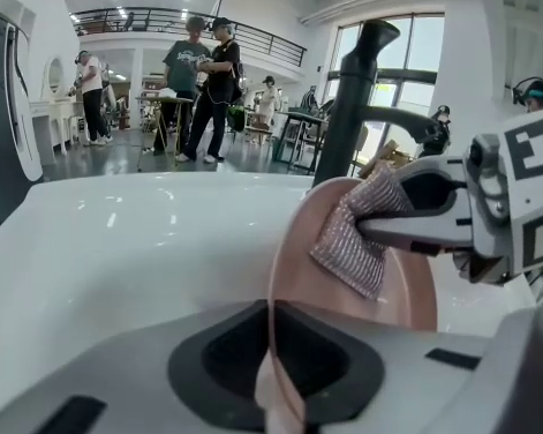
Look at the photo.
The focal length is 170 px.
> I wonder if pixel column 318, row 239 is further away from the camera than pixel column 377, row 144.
Nope.
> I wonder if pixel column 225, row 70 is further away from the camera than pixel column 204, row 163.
Nope.
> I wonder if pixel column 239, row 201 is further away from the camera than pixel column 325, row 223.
Yep.
